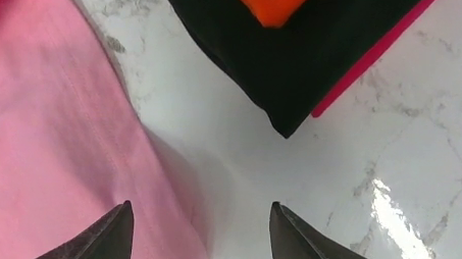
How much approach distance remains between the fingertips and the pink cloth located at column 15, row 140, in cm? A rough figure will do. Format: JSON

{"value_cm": 7}

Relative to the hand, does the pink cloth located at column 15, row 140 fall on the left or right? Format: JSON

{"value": "left"}

